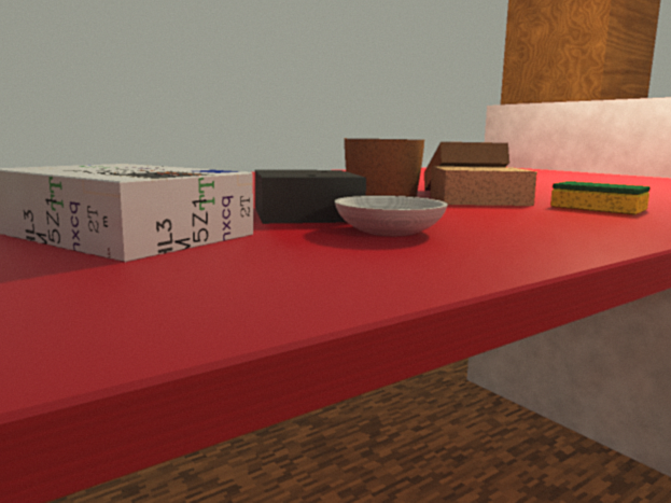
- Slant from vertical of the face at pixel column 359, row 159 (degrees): 5°
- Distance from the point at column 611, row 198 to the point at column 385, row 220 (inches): 12 in
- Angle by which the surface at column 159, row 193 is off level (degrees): 90°
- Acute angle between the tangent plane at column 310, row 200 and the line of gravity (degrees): 0°
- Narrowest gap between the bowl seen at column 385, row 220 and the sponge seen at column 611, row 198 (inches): 9 in
